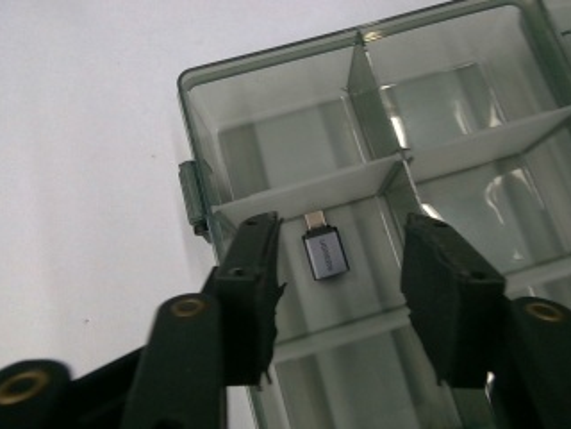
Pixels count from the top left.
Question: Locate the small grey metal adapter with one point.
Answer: <323, 256>

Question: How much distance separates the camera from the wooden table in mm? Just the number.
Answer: Can't see any wooden table.

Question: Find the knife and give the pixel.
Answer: No knife in this image.

